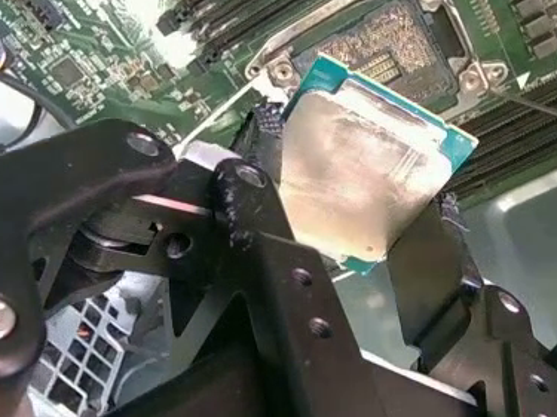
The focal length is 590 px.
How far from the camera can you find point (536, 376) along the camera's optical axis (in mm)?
92

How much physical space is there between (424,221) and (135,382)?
27.1 centimetres

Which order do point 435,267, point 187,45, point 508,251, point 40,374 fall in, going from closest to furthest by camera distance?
point 435,267 < point 187,45 < point 508,251 < point 40,374

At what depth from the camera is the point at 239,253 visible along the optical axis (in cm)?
9.3

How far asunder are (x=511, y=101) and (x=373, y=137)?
0.521ft

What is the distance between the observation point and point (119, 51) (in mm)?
268

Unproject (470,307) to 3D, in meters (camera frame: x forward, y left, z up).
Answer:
(0.117, -0.039, -0.020)

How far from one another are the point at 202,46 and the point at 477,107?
0.128 metres

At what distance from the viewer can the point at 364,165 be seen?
0.468 feet

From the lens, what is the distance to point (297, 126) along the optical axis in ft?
0.454

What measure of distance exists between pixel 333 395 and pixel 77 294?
0.163 ft

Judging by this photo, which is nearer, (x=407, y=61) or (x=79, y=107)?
(x=407, y=61)

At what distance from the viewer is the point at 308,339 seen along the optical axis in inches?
2.97

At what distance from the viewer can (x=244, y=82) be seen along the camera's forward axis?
0.273m

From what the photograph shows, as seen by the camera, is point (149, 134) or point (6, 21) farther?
point (6, 21)

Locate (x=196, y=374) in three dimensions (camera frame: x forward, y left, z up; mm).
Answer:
(73, 10, -20)

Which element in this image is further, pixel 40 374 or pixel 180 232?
pixel 40 374

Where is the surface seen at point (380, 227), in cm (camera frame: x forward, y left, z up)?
(15.4, -2.7, -0.5)

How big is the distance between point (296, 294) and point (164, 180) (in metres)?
0.036

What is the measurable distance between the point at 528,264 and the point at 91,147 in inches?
8.57

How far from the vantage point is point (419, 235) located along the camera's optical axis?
0.147 meters

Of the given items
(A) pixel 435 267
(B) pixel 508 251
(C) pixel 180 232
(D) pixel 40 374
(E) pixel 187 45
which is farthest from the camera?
(D) pixel 40 374

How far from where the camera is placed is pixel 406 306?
13.8 cm
